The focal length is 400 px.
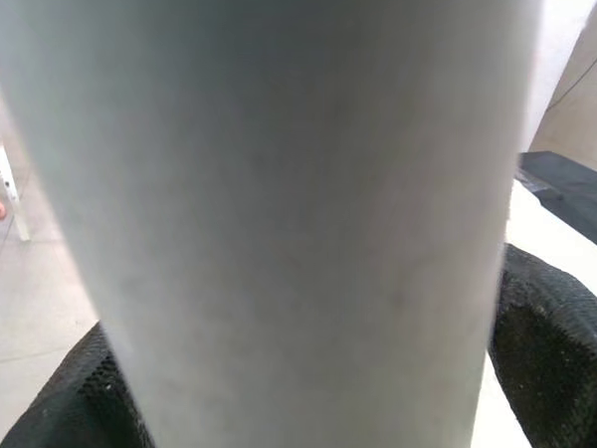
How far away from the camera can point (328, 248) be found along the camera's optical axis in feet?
0.160

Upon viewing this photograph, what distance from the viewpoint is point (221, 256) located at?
0.051m

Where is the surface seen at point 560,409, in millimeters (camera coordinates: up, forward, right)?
(-29, 63, 42)

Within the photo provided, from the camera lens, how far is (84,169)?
2.10 inches

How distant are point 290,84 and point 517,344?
0.059 meters

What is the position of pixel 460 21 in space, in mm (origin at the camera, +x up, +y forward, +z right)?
(21, 42, 17)

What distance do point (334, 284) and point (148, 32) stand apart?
0.116 ft

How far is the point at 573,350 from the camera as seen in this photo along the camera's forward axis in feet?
0.191

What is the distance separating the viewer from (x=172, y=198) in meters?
0.049

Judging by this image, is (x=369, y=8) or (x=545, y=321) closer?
(x=369, y=8)

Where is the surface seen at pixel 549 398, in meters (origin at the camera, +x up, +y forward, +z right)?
(-0.028, 0.065, 0.041)

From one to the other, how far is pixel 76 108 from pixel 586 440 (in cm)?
8.8

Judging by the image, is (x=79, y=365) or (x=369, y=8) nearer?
(x=369, y=8)

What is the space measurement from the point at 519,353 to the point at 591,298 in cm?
1.5

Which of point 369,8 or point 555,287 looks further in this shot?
point 555,287

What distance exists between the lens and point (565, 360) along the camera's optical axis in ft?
0.197

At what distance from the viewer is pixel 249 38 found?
0.137 feet

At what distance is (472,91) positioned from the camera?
4.5cm

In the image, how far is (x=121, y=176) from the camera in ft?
0.169
